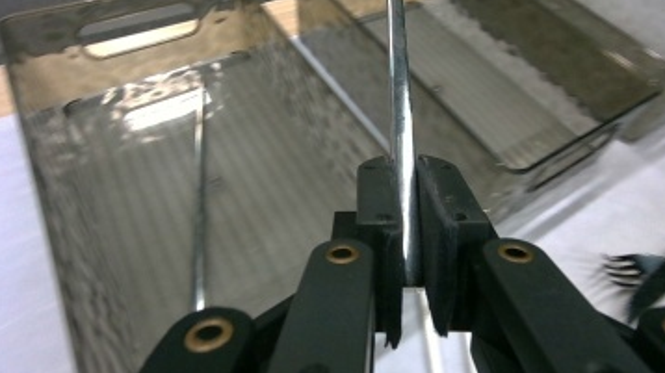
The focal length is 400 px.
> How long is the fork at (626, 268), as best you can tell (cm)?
3.2 centimeters
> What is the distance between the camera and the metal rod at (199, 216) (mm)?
261 millimeters
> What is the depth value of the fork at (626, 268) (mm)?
268 millimeters
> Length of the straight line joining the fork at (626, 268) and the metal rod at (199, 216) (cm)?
28.5 centimeters
